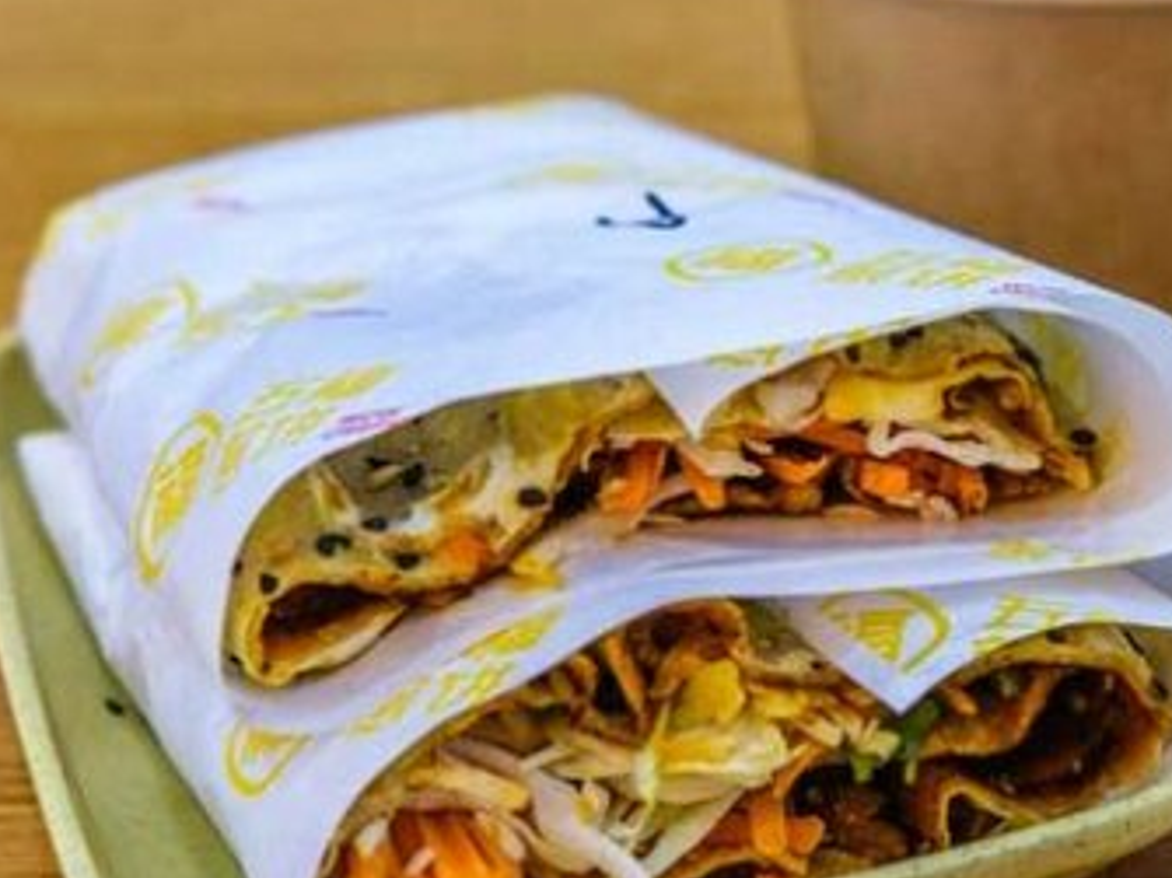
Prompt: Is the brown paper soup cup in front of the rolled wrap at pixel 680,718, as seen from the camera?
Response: No

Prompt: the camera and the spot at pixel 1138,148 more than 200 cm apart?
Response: No

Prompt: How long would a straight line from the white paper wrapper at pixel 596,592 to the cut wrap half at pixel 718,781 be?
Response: 2.8 cm

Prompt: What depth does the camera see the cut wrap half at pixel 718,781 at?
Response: 62.3 cm

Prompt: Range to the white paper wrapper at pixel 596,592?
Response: 62.2 cm

